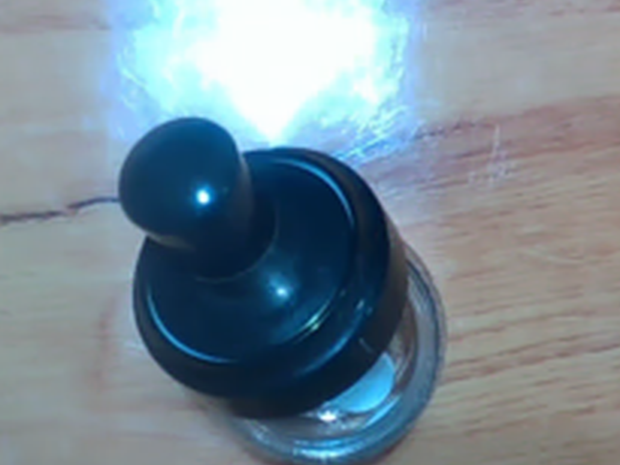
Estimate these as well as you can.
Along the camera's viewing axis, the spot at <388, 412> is 32.7 cm out.
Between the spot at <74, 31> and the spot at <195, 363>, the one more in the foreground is the spot at <195, 363>.
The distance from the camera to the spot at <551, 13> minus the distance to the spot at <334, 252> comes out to 12.3 cm.
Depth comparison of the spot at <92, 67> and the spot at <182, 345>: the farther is the spot at <92, 67>.
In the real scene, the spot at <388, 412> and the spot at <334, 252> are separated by 4.7 cm, point to point.
